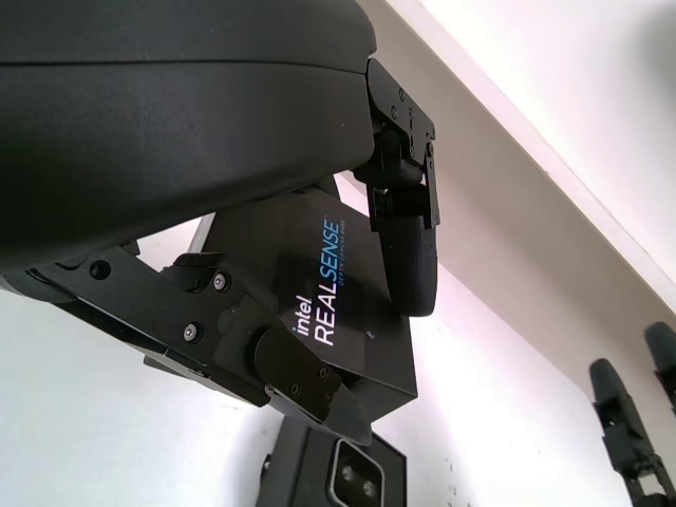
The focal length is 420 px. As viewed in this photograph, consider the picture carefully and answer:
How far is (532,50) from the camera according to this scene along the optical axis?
1.581 feet

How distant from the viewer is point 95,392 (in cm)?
20.8

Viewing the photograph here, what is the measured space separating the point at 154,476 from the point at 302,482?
0.241ft

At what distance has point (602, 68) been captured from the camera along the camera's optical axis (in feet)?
1.610

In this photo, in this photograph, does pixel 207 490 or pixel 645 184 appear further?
pixel 645 184

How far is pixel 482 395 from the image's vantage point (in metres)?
0.437

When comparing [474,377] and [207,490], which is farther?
[474,377]

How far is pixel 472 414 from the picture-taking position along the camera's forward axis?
0.406 metres

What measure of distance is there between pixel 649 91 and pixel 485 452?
1.534ft

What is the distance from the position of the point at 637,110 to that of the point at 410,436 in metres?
0.486

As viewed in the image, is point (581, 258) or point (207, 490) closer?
point (207, 490)

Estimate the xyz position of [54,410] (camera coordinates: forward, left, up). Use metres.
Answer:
(0.192, 0.132, -0.075)

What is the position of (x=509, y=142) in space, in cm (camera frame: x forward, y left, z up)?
(49.9, -20.9, 13.0)

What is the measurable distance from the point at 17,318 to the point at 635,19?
0.636m

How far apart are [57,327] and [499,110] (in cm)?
47.5

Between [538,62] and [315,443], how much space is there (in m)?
0.491

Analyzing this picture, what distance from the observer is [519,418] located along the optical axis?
0.465 m

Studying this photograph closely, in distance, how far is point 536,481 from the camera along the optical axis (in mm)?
417

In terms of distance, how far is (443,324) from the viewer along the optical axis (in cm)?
48.4

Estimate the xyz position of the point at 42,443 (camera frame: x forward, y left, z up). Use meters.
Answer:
(0.183, 0.131, -0.086)

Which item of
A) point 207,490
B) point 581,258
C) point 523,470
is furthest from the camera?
point 581,258

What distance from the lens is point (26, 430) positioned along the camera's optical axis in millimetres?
182

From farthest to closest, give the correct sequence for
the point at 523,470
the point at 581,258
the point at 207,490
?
the point at 581,258 > the point at 523,470 > the point at 207,490
